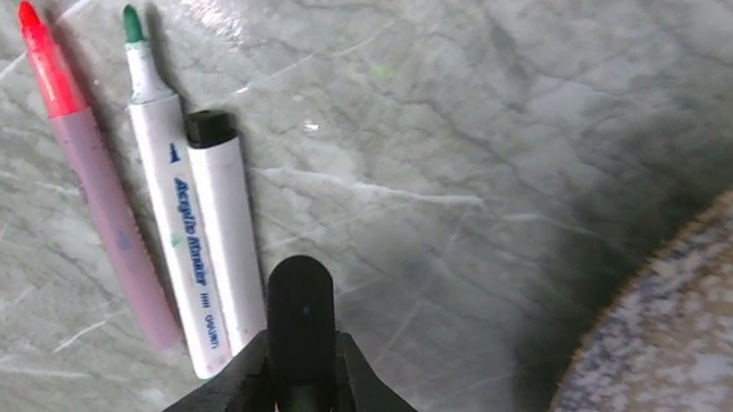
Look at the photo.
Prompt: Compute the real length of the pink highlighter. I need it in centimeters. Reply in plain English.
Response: close to 10 cm

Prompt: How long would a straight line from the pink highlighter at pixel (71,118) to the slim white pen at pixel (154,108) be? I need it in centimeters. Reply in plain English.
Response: Around 2 cm.

